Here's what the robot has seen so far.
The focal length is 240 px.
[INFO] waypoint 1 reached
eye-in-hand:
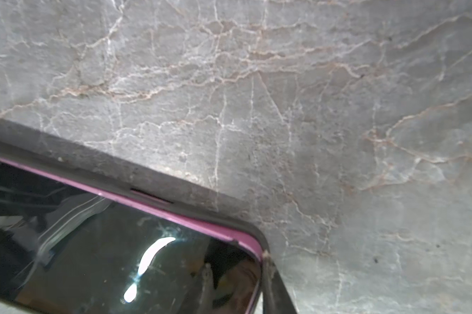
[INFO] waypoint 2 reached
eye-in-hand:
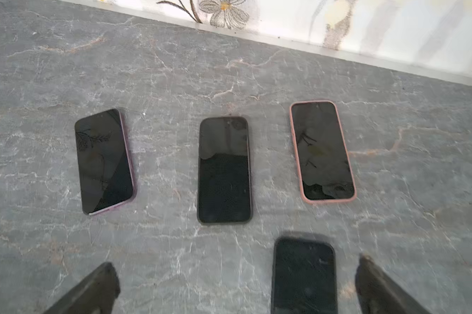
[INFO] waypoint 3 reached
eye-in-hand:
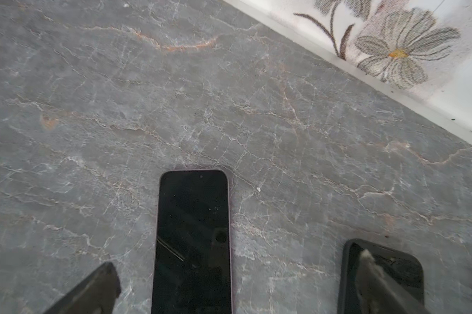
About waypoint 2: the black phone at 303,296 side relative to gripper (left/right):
Right.
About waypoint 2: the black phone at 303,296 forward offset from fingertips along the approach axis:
11 cm.
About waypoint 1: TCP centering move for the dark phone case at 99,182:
Left: 6 cm and up: 3 cm.
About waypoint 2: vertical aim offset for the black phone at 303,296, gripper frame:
Down: 19 cm.
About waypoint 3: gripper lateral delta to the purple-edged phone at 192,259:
Left: 4 cm.
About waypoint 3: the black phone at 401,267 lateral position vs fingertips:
Right: 16 cm.
